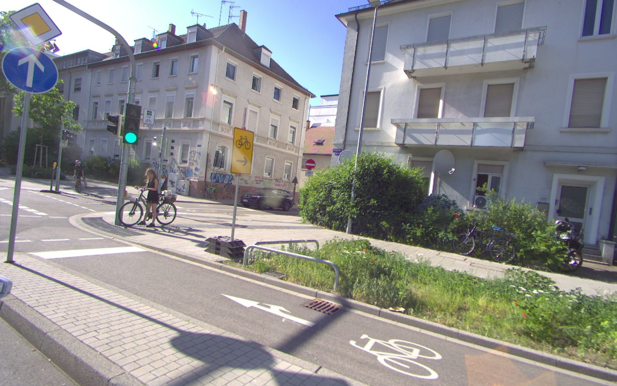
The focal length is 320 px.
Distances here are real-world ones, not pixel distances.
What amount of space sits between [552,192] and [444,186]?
4.19 metres

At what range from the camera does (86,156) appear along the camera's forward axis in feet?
112

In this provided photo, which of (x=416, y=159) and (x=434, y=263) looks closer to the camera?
(x=434, y=263)

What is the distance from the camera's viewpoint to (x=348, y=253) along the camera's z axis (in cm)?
623

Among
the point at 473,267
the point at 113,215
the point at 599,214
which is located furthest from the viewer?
the point at 599,214

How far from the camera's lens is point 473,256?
33.7 ft

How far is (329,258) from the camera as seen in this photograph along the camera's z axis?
23.1ft

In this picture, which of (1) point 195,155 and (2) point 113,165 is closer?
(1) point 195,155

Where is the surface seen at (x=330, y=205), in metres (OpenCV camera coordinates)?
(0.86, 0.17, 13.22)

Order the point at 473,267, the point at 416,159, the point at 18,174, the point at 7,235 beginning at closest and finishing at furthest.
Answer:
1. the point at 7,235
2. the point at 473,267
3. the point at 416,159
4. the point at 18,174

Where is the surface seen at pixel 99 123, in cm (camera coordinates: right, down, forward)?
(-2193, -785, 3303)

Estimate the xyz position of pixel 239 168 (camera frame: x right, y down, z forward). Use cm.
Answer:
(-144, -66, 653)

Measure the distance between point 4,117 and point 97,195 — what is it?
146 ft

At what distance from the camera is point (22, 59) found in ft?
13.9

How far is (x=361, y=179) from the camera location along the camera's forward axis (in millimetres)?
12438

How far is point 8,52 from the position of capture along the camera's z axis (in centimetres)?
416

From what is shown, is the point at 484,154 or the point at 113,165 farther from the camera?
the point at 113,165

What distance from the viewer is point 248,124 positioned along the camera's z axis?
2833cm

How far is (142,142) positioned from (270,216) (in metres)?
17.4

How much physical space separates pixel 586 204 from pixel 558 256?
6.02 m

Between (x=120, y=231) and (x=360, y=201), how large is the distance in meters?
8.07

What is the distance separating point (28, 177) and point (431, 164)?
85.9 ft

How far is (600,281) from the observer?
8.79m
